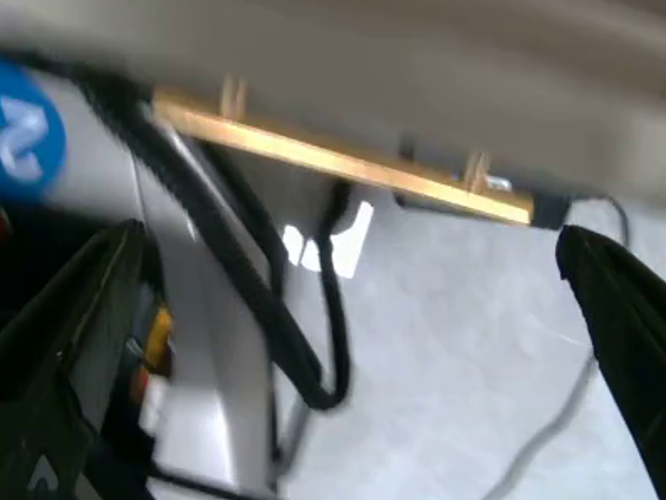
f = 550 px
Q: what is distance of the point at (x=20, y=67) to the camera
A: Roughly 35.2 cm.
Q: What's the camera's distance to the point at (x=343, y=267)?
A: Roughly 70.2 cm.
Q: Can you tell me whether the point at (x=265, y=302) or the point at (x=431, y=296) is closer to the camera?
A: The point at (x=265, y=302).
